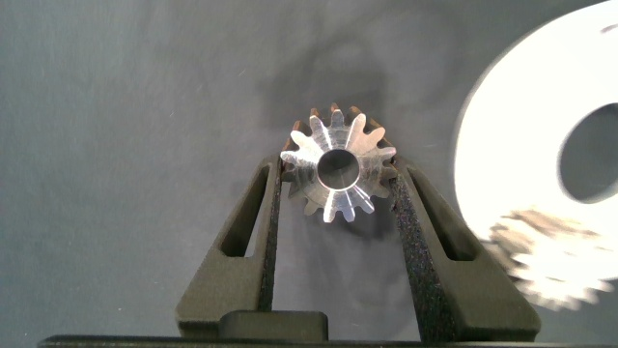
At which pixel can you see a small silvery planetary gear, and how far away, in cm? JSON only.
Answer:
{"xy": [337, 174], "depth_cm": 12.7}

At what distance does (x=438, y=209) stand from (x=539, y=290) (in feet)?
0.288

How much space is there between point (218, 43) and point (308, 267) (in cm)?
12.3

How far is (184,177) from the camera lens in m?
0.161

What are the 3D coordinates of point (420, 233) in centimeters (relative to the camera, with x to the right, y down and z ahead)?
(3.1, 1.7, 8.8)

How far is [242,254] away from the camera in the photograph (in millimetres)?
89

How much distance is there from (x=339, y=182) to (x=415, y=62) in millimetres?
69

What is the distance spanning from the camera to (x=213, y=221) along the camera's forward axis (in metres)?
0.167

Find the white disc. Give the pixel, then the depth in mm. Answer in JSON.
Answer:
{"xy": [522, 126], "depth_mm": 148}

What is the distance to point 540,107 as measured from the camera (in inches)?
5.74

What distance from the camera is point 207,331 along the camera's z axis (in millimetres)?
63

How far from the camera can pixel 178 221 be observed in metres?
0.168

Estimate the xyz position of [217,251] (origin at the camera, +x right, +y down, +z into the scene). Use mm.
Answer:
(-22, 19, 76)

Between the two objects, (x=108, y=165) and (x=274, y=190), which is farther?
(x=108, y=165)

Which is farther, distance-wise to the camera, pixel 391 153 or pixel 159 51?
pixel 159 51

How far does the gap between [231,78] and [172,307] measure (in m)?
0.135

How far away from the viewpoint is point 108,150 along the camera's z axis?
0.518 ft

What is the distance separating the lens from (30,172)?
0.162m

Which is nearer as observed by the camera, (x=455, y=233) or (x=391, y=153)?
(x=455, y=233)
